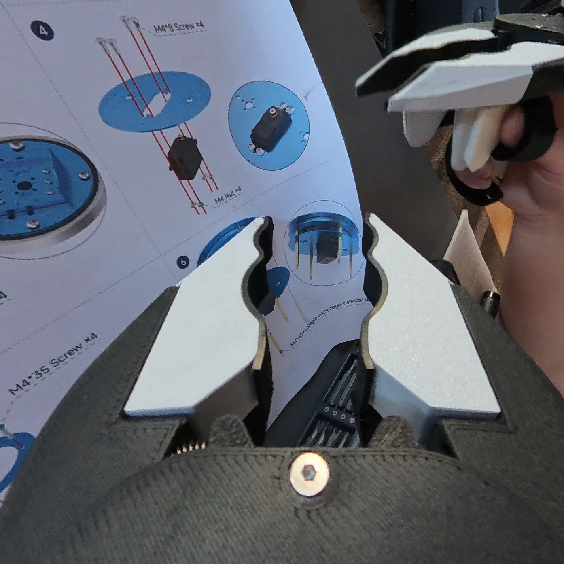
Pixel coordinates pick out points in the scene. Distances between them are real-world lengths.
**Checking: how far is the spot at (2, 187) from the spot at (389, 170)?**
204 mm

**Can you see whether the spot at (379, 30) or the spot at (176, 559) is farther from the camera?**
The spot at (379, 30)

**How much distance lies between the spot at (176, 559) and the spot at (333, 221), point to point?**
155 mm

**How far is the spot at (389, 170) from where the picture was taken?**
219 mm

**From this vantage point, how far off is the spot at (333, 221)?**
179 mm

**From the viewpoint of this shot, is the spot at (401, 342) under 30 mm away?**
No

